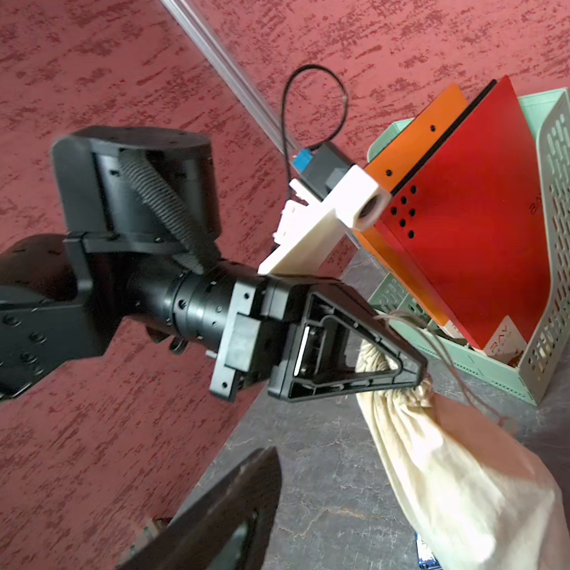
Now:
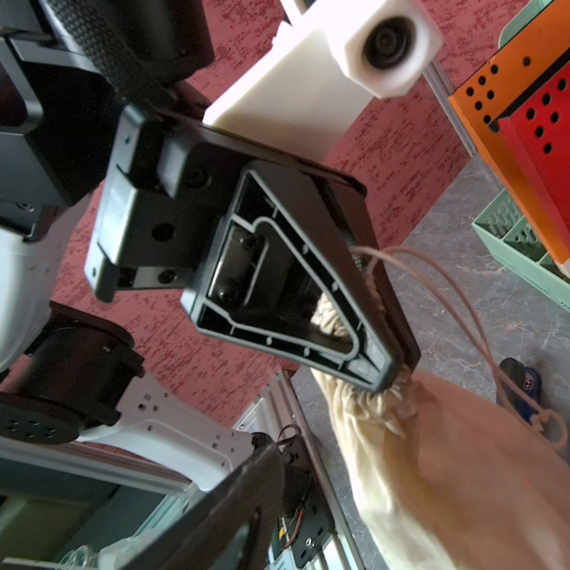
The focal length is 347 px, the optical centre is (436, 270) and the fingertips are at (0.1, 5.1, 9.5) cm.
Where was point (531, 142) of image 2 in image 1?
[398, 231]
